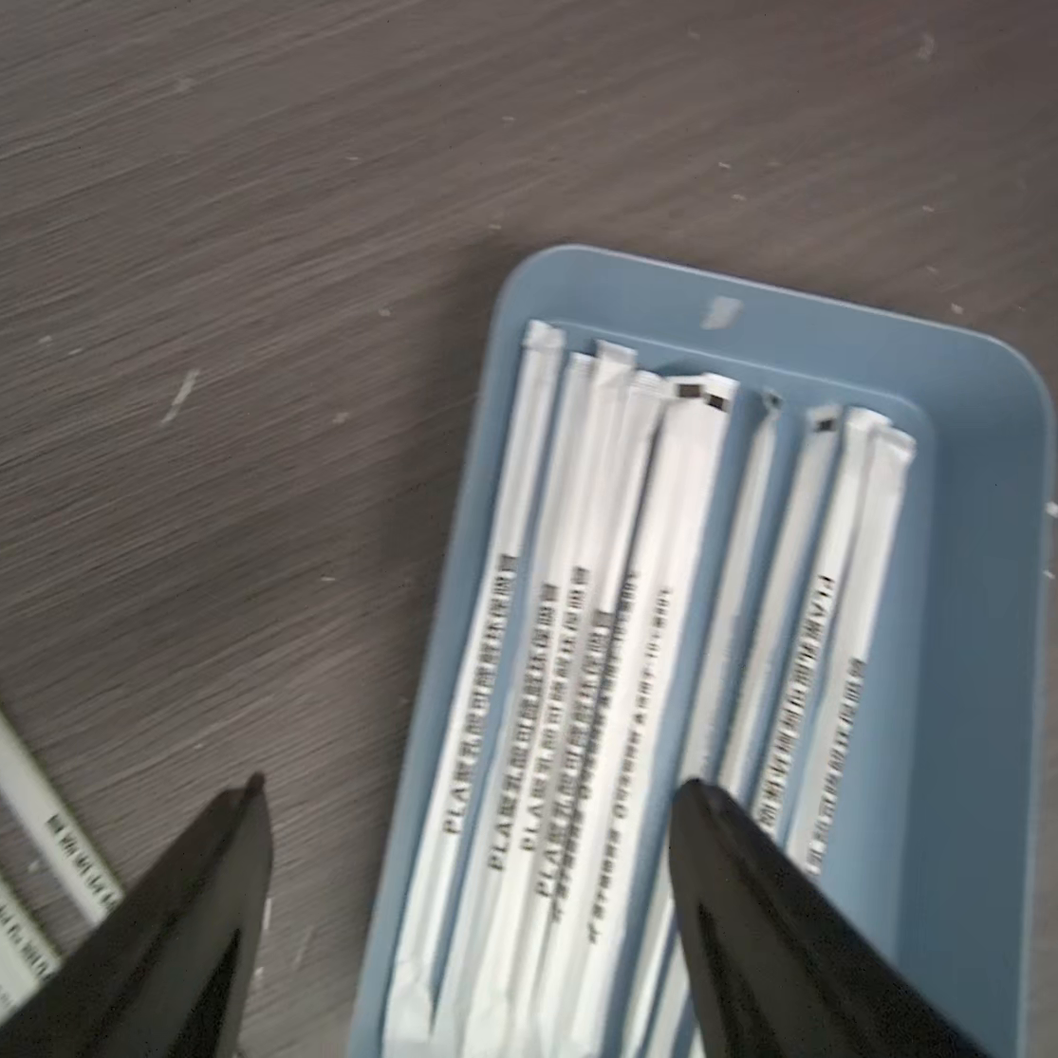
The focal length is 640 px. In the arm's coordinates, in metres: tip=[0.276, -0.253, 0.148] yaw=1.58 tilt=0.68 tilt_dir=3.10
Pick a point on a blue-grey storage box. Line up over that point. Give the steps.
Blue-grey storage box: at (925, 878)
Where the gripper would land: (440, 715)
Gap right in the picture ≈ 0.162 m
Gap up in the picture ≈ -0.052 m
Picture right, in the arm's axes = (cos(yaw), sin(yaw)) = (cos(1.58), sin(1.58)) = (-0.009, 1.000)
Picture up, in the arm's axes = (-sin(yaw), cos(yaw)) = (-1.000, -0.009)
Move = gap right × picture right + gap up × picture up = 0.162 × (-0.009, 1.000) + (-0.052) × (-1.000, -0.009) = (0.051, 0.162) m
Goal = tip + move = (0.276, -0.253) + (0.051, 0.162) = (0.327, -0.091) m
Length of the move = √(0.051² + 0.162²) = 0.170 m
Lined up before moving (within 0.02 m)? 0.170 ≥ 0.02, so no
